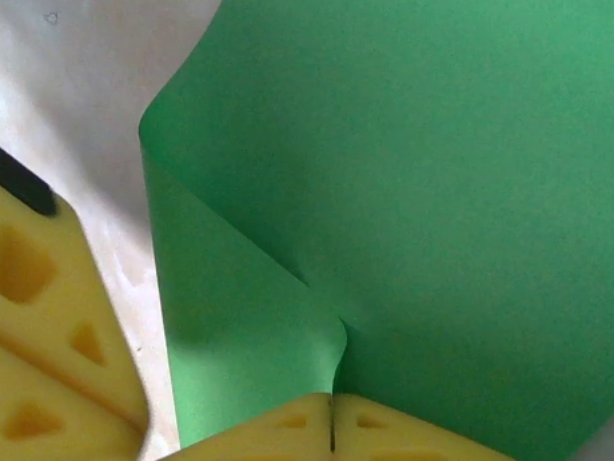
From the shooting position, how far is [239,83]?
10.5 centimetres

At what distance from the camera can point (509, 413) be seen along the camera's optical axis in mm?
77

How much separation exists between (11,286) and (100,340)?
1.8cm

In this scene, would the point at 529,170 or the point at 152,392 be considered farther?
the point at 152,392

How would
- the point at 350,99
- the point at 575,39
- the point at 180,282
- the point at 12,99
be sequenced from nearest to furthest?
the point at 575,39 < the point at 350,99 < the point at 180,282 < the point at 12,99

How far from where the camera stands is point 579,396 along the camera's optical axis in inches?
2.78

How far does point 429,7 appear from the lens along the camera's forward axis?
0.265ft

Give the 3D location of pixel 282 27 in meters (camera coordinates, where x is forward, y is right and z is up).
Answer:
(0.098, -0.005, 0.038)

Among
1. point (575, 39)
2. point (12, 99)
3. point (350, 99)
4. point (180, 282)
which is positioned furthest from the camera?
point (12, 99)

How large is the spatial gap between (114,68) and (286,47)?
0.055m

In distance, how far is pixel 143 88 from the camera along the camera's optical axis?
0.124 meters

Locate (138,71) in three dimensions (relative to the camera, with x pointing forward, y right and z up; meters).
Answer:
(0.125, -0.040, 0.038)

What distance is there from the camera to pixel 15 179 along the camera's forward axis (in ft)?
0.261

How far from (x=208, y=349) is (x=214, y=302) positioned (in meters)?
0.010

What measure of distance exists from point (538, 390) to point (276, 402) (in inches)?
1.88

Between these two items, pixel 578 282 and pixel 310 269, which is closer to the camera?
pixel 578 282

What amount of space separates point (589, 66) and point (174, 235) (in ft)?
0.277

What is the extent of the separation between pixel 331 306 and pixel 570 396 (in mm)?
40

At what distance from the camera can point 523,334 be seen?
0.075m

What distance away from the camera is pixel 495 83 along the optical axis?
7.5 cm

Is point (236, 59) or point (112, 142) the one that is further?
point (112, 142)

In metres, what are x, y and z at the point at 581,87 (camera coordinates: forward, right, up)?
(0.069, 0.037, 0.019)

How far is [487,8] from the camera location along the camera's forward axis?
75 mm
